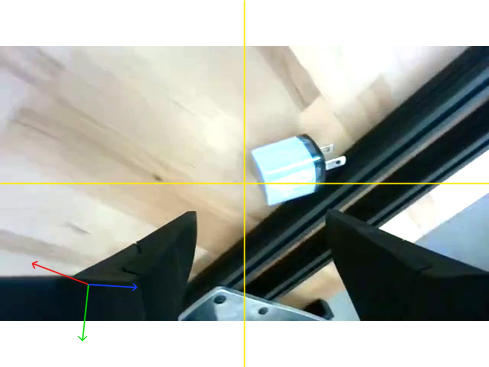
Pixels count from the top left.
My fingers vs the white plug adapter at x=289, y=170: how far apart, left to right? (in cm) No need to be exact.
right: 2
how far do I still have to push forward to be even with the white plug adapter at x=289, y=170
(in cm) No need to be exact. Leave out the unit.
5
